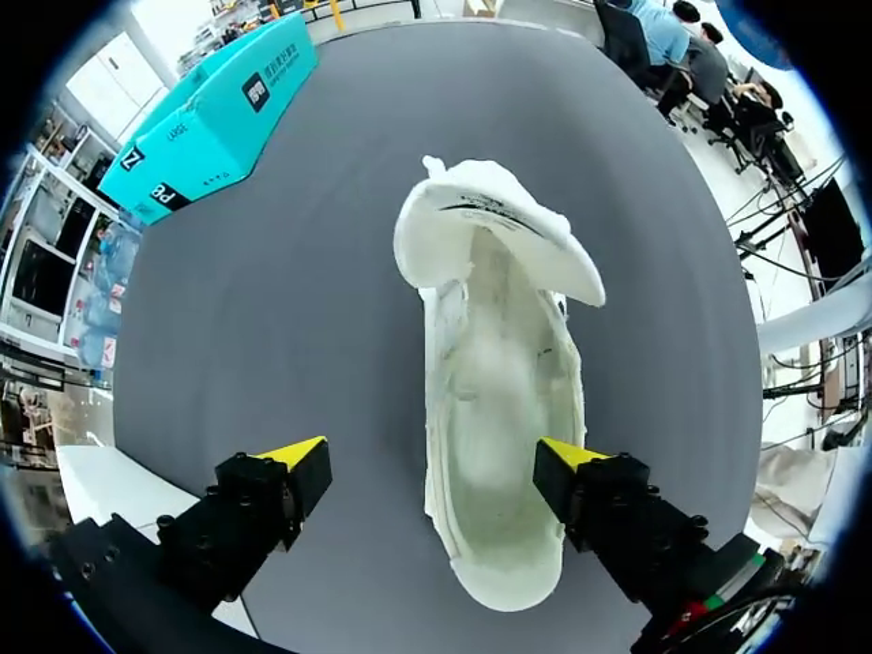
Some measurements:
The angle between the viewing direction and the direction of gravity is 14 deg.
